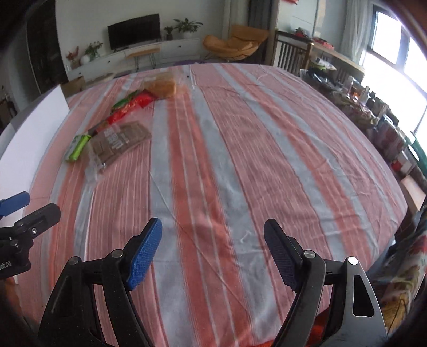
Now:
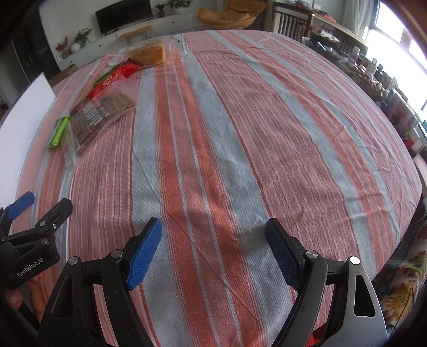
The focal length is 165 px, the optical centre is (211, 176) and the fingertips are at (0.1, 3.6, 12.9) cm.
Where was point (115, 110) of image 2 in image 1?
[134, 138]
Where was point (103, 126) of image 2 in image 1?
[123, 150]
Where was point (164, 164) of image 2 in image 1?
[177, 188]
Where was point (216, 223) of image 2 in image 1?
[216, 235]
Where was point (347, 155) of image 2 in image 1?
[326, 184]
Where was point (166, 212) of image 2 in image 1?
[178, 225]
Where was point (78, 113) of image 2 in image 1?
[99, 134]
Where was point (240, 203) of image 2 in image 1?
[234, 221]
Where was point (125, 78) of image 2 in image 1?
[140, 108]
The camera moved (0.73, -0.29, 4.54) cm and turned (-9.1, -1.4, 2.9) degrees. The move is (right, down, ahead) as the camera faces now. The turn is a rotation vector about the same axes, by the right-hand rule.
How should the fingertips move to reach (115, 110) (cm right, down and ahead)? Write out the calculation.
Match in image 1: (134, 138)
Lens distortion: too large to triangulate
Depth by eye ≈ 16.7 cm
Right of the camera ≈ -11.8 cm
Down from the camera ≈ -8.2 cm
Offset = (right, down, depth) − fingertips = (-11.8, -8.2, 16.7) − (0.1, 3.6, 12.9) = (-11.9, -11.8, 3.8) cm
If I closed now, would that point be between the fingertips? no
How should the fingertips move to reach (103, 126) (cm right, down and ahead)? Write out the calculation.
Match in image 1: (123, 150)
Lens distortion: too large to triangulate
Depth by eye ≈ 16.0 cm
Right of the camera ≈ -12.9 cm
Down from the camera ≈ -6.0 cm
Offset = (right, down, depth) − fingertips = (-12.9, -6.0, 16.0) − (0.1, 3.6, 12.9) = (-13.0, -9.6, 3.1) cm
If I closed now, would that point be between the fingertips? no
